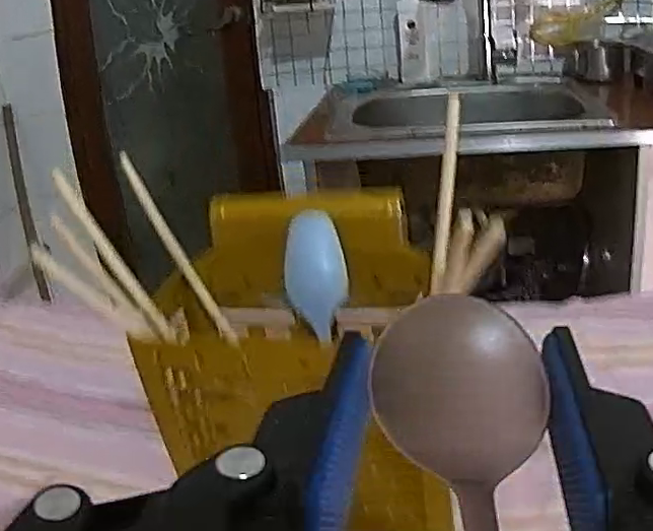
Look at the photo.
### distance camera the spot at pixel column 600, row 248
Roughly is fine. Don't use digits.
One hundred twenty centimetres.

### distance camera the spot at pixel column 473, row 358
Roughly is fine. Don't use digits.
Eleven centimetres.

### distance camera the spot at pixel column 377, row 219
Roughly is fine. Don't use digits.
Thirty-two centimetres.

